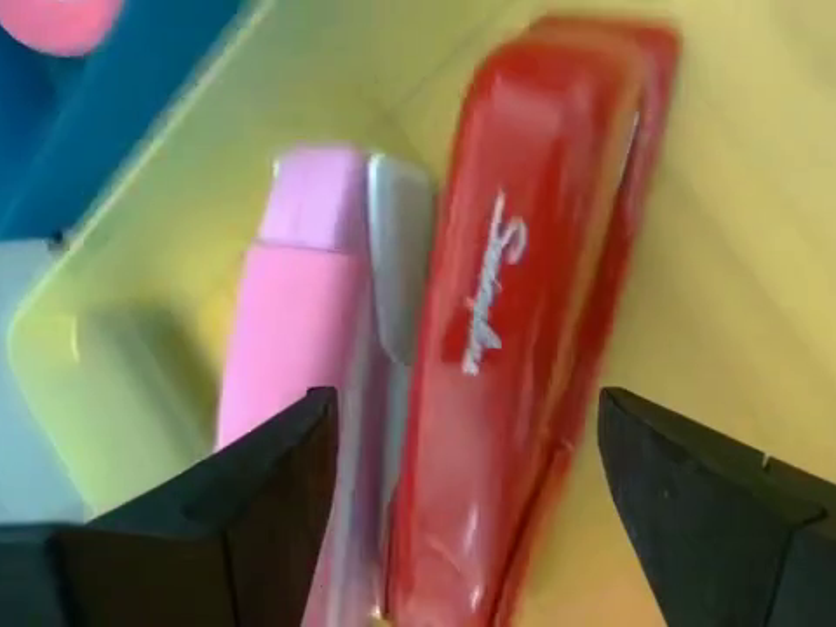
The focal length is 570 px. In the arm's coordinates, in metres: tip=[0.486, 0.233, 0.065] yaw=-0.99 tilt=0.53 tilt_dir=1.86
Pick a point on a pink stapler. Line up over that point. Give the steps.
Pink stapler: at (298, 296)
Going straight down, the gripper lands at: (494, 402)
Offset right in the picture: about -0.051 m
Offset up in the picture: about 0.018 m
Picture right, in the arm's axes = (cos(yaw), sin(yaw)) = (cos(-0.99), sin(-0.99)) = (0.549, -0.836)
Picture up, in the arm's axes = (-sin(yaw), cos(yaw)) = (0.836, 0.549)
Move = offset right * picture right + offset up * picture up = -0.051 * (0.549, -0.836) + 0.018 * (0.836, 0.549) = (-0.013, 0.053) m
New position = tip + move = (0.486, 0.233) + (-0.013, 0.053) = (0.473, 0.286) m
Length of the move = sqrt((-0.013)^2 + 0.053^2) = 0.055 m
Lined up before the move (within 0.02 m)? 0.055 >= 0.02, so no
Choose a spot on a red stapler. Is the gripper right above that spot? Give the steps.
Red stapler: at (532, 296)
Going straight down, the gripper lands at: (494, 402)
Offset right in the picture: about 0.007 m
Offset up in the picture: about 0.023 m
Picture right, in the arm's axes = (cos(yaw), sin(yaw)) = (cos(-0.99), sin(-0.99)) = (0.549, -0.836)
Picture up, in the arm's axes = (-sin(yaw), cos(yaw)) = (0.836, 0.549)
Move = offset right * picture right + offset up * picture up = 0.007 * (0.549, -0.836) + 0.023 * (0.836, 0.549) = (0.023, 0.007) m
New position = tip + move = (0.486, 0.233) + (0.023, 0.007) = (0.509, 0.240) m
Length of the move = sqrt(0.023^2 + 0.007^2) = 0.024 m
Lined up (within 0.02 m)? 0.024 >= 0.02, so no
